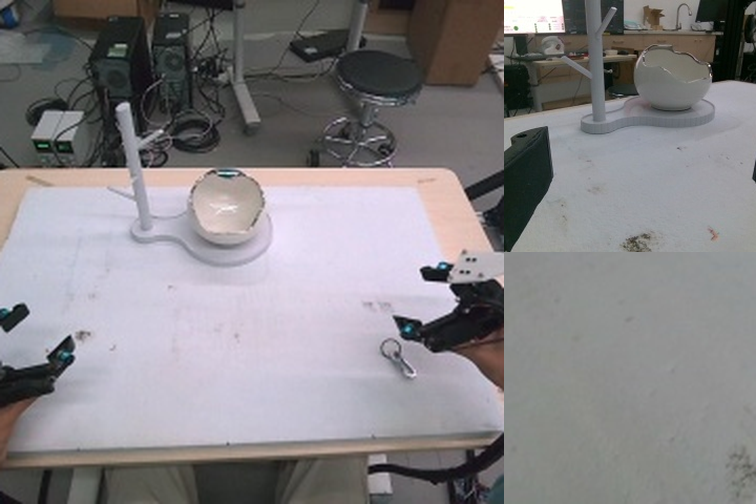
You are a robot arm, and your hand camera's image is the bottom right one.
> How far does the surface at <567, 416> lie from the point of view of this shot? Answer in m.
About 0.229 m from the camera.
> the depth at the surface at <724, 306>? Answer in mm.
Estimated at 278 mm.
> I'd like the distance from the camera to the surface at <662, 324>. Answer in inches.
That's 10.5 in.
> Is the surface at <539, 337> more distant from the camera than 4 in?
yes
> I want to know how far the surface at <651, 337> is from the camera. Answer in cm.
I'd estimate 26.1 cm.
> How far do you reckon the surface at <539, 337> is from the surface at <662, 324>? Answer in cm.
It's about 6.9 cm.
